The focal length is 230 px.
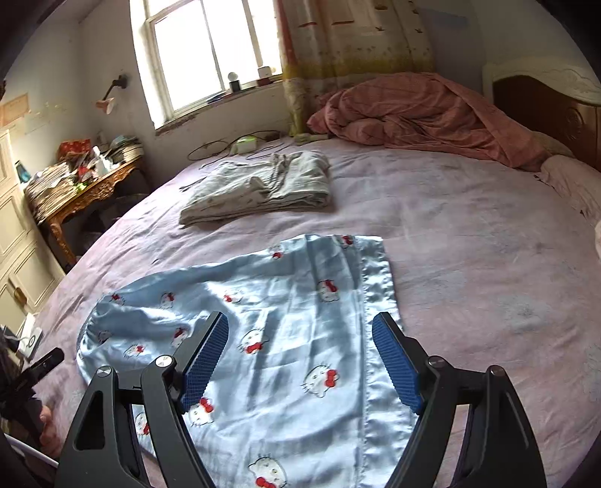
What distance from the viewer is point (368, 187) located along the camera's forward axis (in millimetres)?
483

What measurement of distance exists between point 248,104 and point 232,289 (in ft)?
4.06

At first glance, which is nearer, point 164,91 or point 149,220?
point 149,220

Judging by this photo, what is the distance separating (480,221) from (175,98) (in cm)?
187.4

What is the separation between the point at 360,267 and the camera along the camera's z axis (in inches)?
10.62

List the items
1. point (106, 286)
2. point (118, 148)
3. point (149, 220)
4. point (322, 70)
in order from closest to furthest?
1. point (106, 286)
2. point (149, 220)
3. point (322, 70)
4. point (118, 148)

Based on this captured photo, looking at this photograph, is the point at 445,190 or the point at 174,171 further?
the point at 174,171

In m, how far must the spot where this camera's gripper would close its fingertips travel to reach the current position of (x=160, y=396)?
0.09

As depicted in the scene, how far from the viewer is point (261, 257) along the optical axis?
0.31 meters

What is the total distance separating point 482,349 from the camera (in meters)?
0.15

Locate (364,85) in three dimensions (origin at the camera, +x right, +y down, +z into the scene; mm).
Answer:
(271, -710, 757)

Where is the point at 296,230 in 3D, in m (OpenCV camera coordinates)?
(-0.007, -0.040, 0.395)

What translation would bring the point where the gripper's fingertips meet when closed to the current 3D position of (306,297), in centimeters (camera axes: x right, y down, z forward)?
(0.5, 1.3, 13.1)

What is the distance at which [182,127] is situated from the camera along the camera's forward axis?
119.5 cm

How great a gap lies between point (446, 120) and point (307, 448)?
0.94 metres

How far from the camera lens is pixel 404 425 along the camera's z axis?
0.12m

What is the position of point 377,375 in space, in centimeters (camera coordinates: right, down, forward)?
(6.2, 9.8, 16.1)

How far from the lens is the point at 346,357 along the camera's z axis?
183mm

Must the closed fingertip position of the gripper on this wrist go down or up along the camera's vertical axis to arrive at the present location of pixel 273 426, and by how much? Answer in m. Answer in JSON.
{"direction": "down", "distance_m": 0.095}

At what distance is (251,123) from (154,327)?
1.27m

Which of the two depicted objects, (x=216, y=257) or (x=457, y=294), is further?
(x=216, y=257)

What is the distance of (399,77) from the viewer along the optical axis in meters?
0.72

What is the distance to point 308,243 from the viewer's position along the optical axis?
0.959ft

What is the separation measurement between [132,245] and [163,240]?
0.429 feet

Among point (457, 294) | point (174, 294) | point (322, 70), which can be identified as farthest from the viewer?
point (322, 70)

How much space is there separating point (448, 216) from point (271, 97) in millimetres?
1164

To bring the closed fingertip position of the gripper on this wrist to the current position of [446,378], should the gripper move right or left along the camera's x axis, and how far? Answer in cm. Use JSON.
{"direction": "right", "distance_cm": 4.8}
